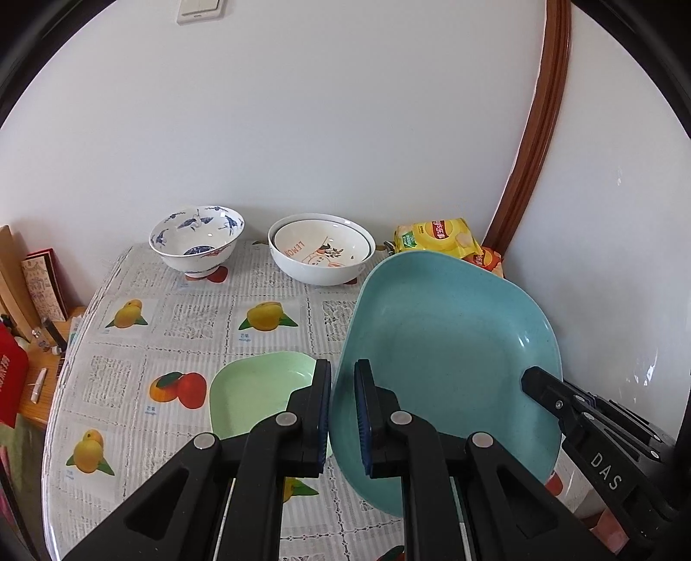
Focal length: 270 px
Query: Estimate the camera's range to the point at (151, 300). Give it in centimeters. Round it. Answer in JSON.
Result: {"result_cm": 37}
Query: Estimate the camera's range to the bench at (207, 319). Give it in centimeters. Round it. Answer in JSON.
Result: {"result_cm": 37}
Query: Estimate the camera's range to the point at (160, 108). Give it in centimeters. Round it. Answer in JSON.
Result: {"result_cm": 31}
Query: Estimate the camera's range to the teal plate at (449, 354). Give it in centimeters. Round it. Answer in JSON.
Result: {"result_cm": 15}
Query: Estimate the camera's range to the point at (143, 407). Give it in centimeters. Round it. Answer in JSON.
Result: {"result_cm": 25}
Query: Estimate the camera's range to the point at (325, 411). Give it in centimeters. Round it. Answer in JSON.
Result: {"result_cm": 8}
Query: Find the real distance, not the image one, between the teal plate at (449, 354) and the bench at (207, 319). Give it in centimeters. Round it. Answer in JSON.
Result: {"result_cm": 35}
